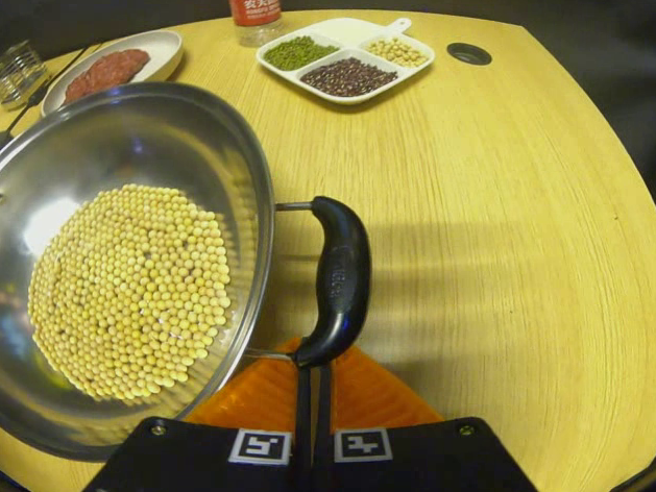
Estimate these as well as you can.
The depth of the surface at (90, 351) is 0.16m.
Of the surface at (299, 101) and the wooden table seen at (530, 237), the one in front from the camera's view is the wooden table seen at (530, 237).
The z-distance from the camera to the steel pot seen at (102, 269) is 0.19m.
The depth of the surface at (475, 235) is 0.20m.
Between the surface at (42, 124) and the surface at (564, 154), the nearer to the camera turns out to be the surface at (42, 124).
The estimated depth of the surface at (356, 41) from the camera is 0.29m.
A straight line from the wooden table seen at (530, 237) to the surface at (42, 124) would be 0.38m long.
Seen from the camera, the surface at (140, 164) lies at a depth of 0.21m.
